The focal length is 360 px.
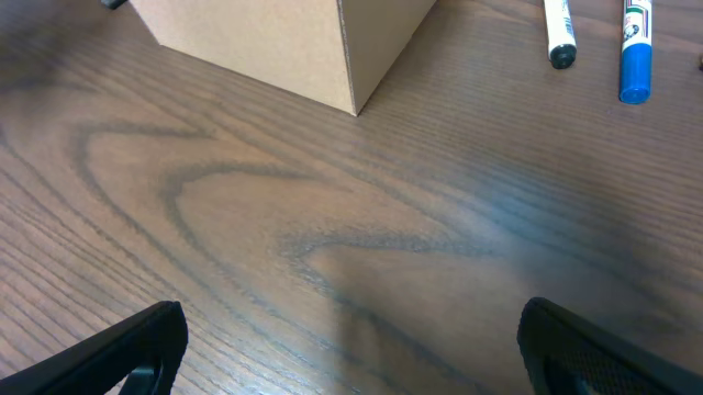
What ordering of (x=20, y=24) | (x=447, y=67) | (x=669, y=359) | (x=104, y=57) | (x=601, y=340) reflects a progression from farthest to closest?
(x=20, y=24) → (x=104, y=57) → (x=447, y=67) → (x=669, y=359) → (x=601, y=340)

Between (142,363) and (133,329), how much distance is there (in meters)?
0.01

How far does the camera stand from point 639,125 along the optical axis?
8.31 inches

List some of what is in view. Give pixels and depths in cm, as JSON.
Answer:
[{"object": "blue marker", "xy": [636, 49], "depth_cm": 22.2}, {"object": "black marker", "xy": [558, 26], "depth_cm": 23.7}]

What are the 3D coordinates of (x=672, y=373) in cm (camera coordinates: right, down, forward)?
(5.5, 3.0, 6.0)

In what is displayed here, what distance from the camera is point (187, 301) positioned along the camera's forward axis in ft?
0.63

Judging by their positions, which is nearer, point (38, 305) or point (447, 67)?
point (38, 305)

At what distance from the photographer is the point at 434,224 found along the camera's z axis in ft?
0.65

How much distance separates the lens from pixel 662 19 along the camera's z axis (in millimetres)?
249

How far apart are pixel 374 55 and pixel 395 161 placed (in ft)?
0.23

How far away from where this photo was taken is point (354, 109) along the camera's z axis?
0.23 m

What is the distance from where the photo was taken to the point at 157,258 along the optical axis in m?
0.21

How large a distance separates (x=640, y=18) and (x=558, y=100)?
0.08m

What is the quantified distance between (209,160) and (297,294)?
11.1 centimetres

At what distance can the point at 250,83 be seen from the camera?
10.41 inches

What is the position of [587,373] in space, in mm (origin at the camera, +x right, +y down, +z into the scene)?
(46, 34, 68)

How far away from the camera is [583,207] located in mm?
191

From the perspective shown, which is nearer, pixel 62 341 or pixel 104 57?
pixel 62 341
